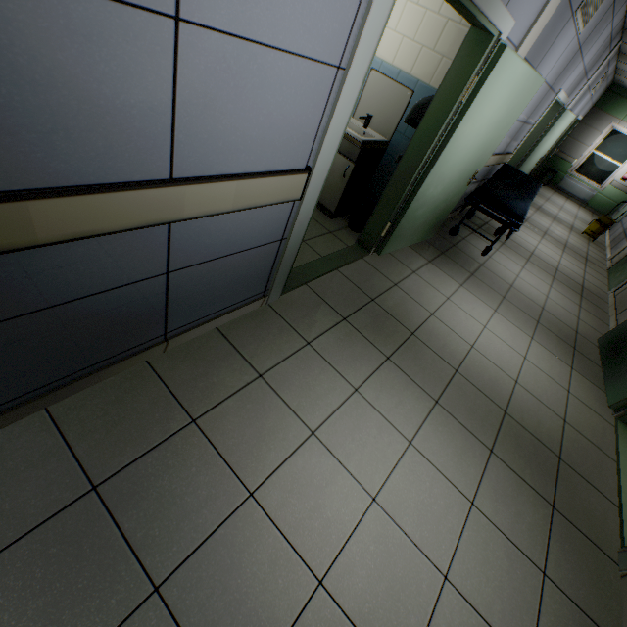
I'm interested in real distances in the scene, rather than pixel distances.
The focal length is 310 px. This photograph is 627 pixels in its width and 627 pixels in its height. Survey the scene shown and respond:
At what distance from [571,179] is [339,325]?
46.1ft

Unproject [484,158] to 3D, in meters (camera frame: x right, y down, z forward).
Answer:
(2.05, -1.86, 3.75)

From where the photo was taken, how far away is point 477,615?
62.6 inches

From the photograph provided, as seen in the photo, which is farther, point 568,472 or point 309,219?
point 568,472

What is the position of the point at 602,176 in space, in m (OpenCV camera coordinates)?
(10.48, -4.95, 11.35)

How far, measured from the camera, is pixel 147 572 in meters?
1.29

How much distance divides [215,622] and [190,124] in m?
1.93

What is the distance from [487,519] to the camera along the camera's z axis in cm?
196

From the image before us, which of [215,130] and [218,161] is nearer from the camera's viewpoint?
[215,130]

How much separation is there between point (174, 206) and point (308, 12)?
34.9 inches

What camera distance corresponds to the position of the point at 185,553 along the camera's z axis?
1366mm

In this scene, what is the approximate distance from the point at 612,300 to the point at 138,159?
7.26 meters

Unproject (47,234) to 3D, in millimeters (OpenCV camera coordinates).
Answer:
(-841, -249, 992)

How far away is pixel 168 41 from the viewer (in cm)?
93

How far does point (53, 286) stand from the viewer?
118 cm

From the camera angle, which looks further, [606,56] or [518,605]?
[606,56]

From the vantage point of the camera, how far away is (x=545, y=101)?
16.6 ft

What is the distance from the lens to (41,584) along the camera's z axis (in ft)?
3.83

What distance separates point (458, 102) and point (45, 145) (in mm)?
2963

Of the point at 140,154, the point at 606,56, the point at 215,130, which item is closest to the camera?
the point at 140,154

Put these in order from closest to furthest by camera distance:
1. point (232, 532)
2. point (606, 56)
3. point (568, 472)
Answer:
point (232, 532) → point (568, 472) → point (606, 56)

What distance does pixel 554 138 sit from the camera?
7.50 m

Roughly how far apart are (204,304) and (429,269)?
9.86ft
